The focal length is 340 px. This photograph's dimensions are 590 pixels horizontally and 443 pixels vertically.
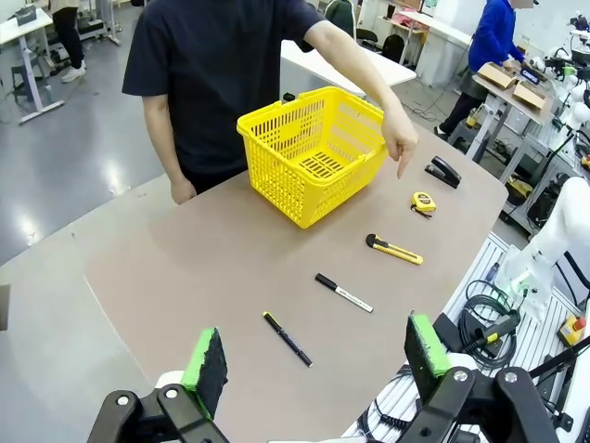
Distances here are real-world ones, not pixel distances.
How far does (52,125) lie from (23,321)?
6.127 feet

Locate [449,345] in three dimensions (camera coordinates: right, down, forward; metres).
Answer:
(0.400, 0.318, 0.768)

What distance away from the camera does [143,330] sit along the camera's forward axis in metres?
0.561

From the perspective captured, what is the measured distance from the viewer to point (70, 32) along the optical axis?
2.404 meters

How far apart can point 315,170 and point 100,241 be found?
54.16 inches

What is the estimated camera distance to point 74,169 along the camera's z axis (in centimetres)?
201.6

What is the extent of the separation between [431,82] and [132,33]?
420.6 centimetres

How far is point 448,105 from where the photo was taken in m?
3.660

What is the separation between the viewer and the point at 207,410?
0.349ft

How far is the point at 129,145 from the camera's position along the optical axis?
7.412 feet

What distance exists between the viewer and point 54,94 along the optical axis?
2.642m

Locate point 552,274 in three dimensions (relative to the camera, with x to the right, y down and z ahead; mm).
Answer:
(807, 163, 825)

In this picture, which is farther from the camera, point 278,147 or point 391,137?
point 278,147

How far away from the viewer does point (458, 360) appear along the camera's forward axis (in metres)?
0.095

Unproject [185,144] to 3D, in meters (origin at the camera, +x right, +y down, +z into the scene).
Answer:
(-0.293, -0.207, 0.857)

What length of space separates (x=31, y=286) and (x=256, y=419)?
5.286ft

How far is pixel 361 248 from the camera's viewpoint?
2.507ft

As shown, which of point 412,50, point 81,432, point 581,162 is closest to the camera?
point 81,432

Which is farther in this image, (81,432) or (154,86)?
(81,432)

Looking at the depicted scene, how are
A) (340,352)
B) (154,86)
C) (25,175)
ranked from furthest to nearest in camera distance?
1. (25,175)
2. (154,86)
3. (340,352)

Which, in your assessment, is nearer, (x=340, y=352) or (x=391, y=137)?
(x=340, y=352)

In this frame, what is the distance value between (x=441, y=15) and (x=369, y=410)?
4390mm

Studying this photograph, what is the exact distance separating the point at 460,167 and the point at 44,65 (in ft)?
15.023
